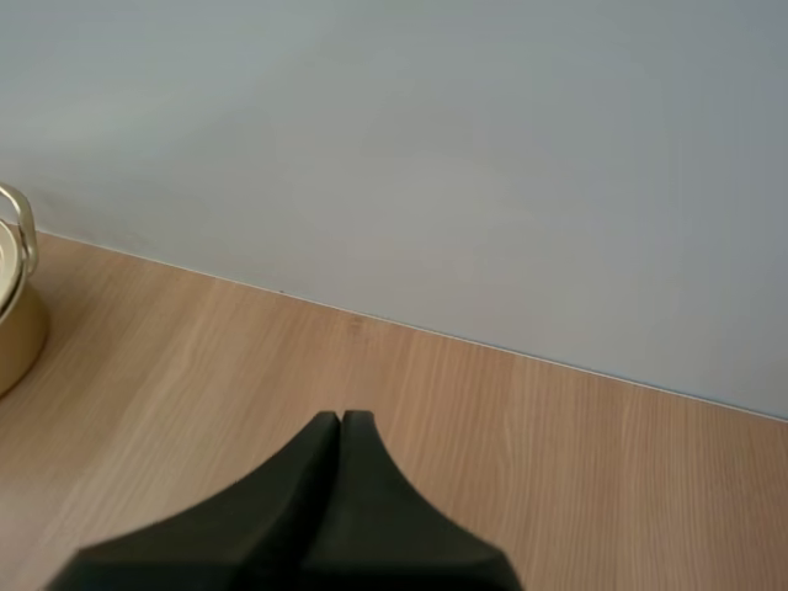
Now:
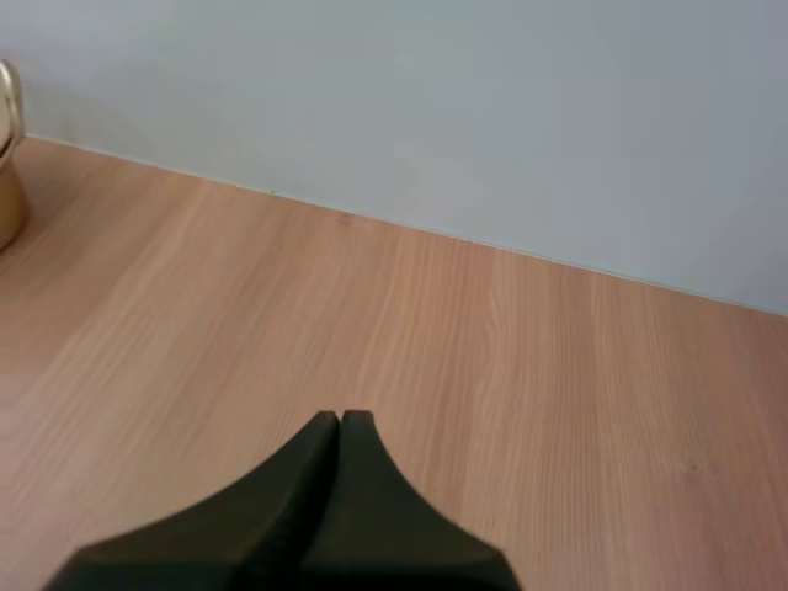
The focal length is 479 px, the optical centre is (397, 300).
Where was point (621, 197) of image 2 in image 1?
[655, 321]
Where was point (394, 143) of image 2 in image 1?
[398, 260]
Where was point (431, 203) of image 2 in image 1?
[444, 311]
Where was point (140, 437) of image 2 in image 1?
out of view
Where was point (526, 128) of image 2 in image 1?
[540, 256]
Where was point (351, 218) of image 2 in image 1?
[362, 319]
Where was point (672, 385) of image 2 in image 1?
[710, 538]
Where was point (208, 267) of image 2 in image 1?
[214, 388]
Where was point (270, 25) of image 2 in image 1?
[255, 157]
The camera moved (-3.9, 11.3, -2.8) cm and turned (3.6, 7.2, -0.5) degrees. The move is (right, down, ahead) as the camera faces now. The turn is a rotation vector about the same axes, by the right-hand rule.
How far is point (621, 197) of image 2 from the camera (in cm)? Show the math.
Match in image 1: (655, 321)
Lens distortion: small
Corrected for the turn = (655, 321) rotated by (-3.6, -7.2, 0.5) degrees = (583, 351)
Parallax in y = 351 - 197 = 154 px
Pixels from centre = 351 - 300 = 51 px
Depth = (focal length · move down - pixels from centre · move ahead) / parallax = (479 · 11.3 - 51 · (-2.8)) / 154 = (5412.7 - (-142.8)) / 154 = 5555.5 / 154 = 36.1 cm
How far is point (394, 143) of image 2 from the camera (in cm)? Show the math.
Match in image 1: (398, 260)
Lens distortion: small
Corrected for the turn = (398, 260) rotated by (-3.6, -7.2, 0.5) degrees = (338, 290)
Parallax in y = 290 - 143 = 147 px
Pixels from centre = 290 - 300 = -10 px
Depth = (focal length · move down - pixels from centre · move ahead) / parallax = (479 · 11.3 - (-10) · (-2.8)) / 147 = (5412.7 - 28) / 147 = 5384.7 / 147 = 36.6 cm
